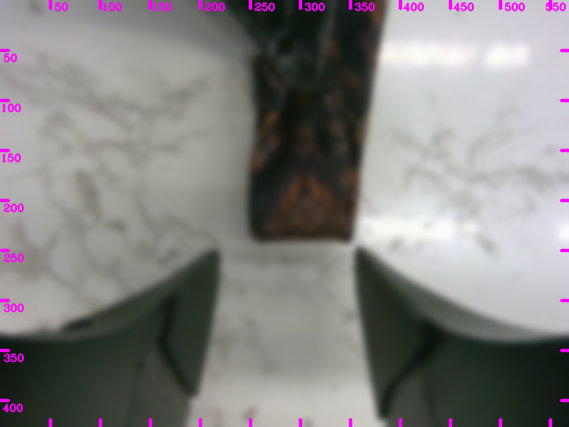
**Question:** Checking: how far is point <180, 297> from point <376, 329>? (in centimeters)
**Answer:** Approximately 6.3 cm.

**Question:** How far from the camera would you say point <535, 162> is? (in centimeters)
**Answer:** Approximately 16.6 cm.

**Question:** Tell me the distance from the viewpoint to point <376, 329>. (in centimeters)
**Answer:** Approximately 11.3 cm.

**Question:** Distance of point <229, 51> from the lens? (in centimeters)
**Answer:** Approximately 15.9 cm.

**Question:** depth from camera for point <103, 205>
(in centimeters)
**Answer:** Approximately 17.5 cm.

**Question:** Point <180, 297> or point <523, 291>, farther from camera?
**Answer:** Point <523, 291>.

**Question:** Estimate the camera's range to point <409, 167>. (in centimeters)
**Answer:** Approximately 16.8 cm.

